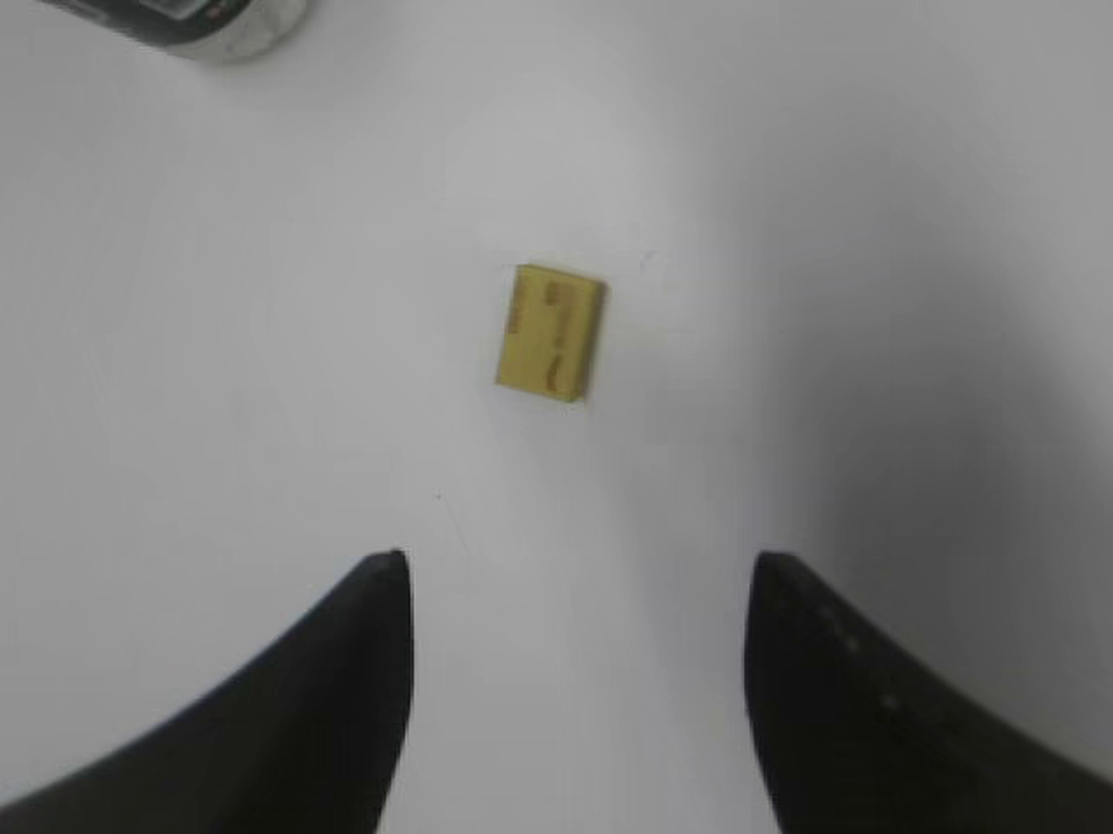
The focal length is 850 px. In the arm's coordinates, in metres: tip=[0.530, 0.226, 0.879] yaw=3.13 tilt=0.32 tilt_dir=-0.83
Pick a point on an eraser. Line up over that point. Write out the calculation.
Eraser: pixel (552, 332)
Going straight down, the gripper lands at: (659, 469)
Gap right in the picture ≈ -0.026 m
Gap up in the picture ≈ 0.035 m
Picture right, in the arm's axes = (cos(yaw), sin(yaw)) = (cos(3.13), sin(3.13)) = (-1.000, 0.012)
Picture up, in the arm's axes = (-sin(yaw), cos(yaw)) = (-0.012, -1.000)
Move = gap right × picture right + gap up × picture up = -0.026 × (-1.000, 0.012) + 0.035 × (-0.012, -1.000) = (0.026, -0.035) m
New position = tip + move = (0.530, 0.226) + (0.026, -0.035) = (0.556, 0.191) m
Distance to move = √(0.026² + (-0.035)²) = 0.044 m
Lined up before moving (within 0.02 m)? 0.044 ≥ 0.02, so no
